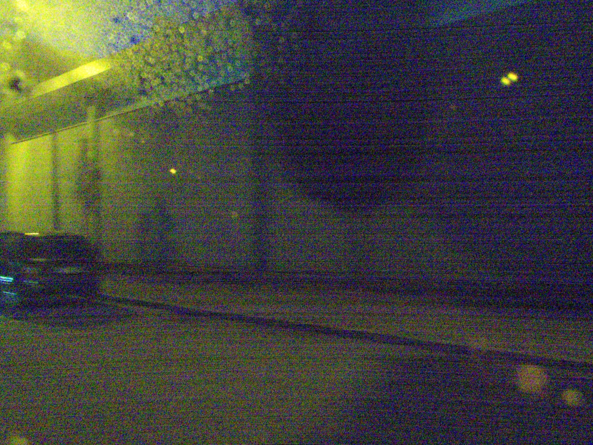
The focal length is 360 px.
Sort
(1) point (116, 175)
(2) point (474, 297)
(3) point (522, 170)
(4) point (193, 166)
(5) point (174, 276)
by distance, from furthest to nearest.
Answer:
(1) point (116, 175) → (4) point (193, 166) → (5) point (174, 276) → (3) point (522, 170) → (2) point (474, 297)

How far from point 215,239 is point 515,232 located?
8.56 metres

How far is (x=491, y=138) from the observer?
8167mm

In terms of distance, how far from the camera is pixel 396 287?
327 inches

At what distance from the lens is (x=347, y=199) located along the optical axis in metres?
8.08

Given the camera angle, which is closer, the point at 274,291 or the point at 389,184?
the point at 389,184

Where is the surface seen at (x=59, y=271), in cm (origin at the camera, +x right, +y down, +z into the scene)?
(-470, 93, 710)

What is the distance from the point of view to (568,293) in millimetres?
7287

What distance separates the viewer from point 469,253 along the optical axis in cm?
837

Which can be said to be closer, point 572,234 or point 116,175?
point 572,234

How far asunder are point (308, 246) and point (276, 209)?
1.47 meters

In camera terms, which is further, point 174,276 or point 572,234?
point 174,276

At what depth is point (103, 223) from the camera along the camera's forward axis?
15239 mm

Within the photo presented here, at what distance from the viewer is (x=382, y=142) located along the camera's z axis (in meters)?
6.92

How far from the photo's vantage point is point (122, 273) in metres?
11.6

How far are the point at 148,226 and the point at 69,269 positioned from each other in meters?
6.64

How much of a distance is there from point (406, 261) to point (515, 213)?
256cm

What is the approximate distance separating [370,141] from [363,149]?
0.90m

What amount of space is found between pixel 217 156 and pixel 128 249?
18.6 ft

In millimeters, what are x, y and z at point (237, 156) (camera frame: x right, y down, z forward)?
(-1887, -2023, 11661)

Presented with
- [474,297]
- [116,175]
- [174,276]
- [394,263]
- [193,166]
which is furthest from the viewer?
[116,175]

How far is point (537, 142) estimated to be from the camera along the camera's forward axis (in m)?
7.73

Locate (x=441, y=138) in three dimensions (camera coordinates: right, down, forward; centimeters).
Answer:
(341, -188, 867)
